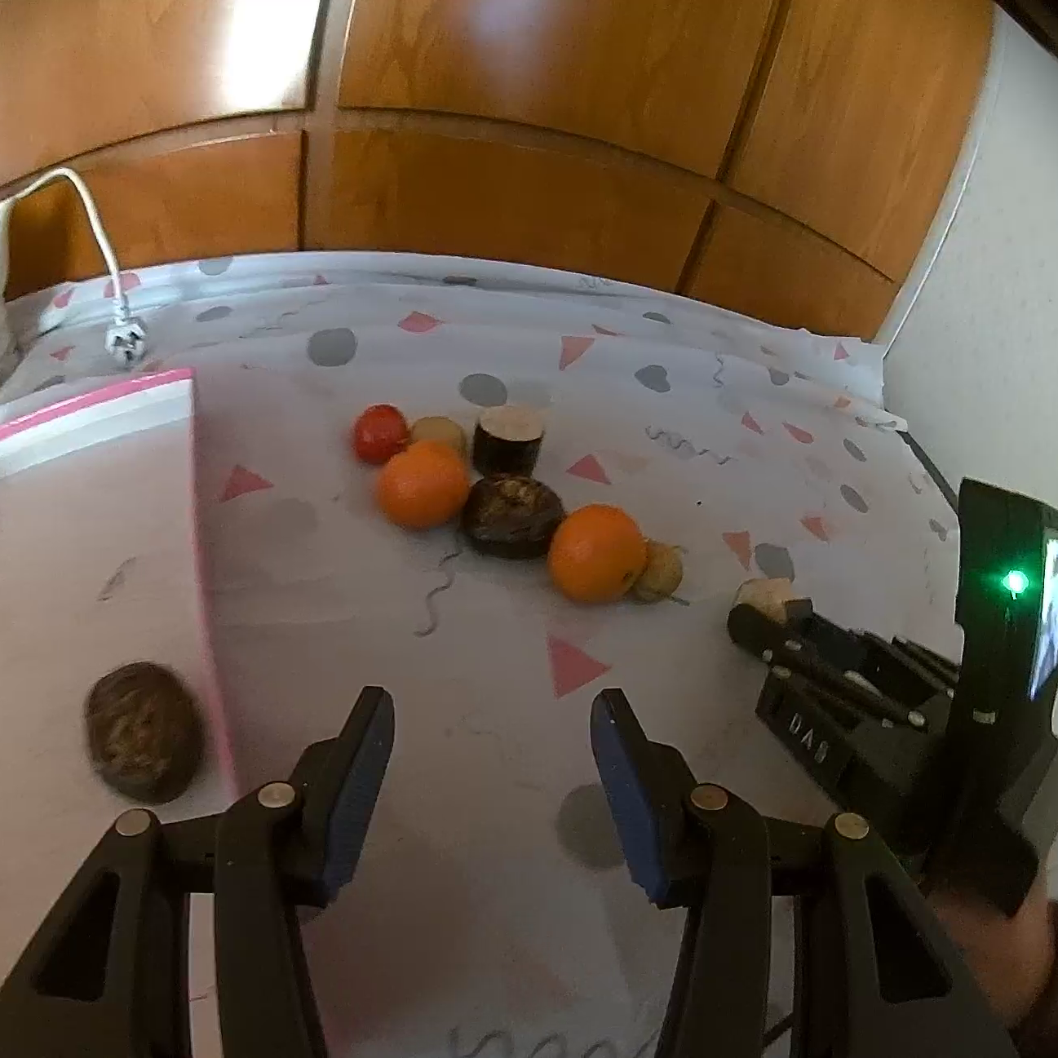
In a frame centered on the big orange located at (596,551) with image x pointing right, is the x coordinate of the red tomato located at (378,430) negative or positive?
Answer: Negative
If a visual-servo error is the red tomato located at (378,430)'s pixel position minus the big orange located at (596,551)'s, does the x part of that error point right or left?
Answer: Left
